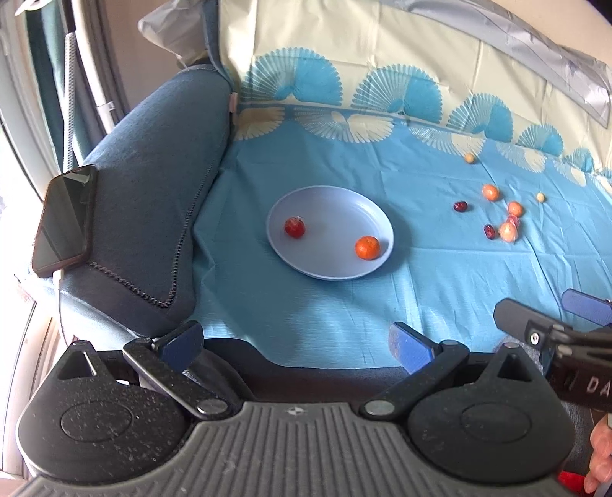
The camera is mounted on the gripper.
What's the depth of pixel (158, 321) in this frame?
approximately 29.1 cm
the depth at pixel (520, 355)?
approximately 7.3 cm
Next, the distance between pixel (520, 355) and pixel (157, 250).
approximately 35.2 cm
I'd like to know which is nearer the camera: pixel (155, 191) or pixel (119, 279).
pixel (119, 279)
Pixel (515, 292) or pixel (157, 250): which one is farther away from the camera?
pixel (515, 292)
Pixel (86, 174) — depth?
approximately 28.0 cm
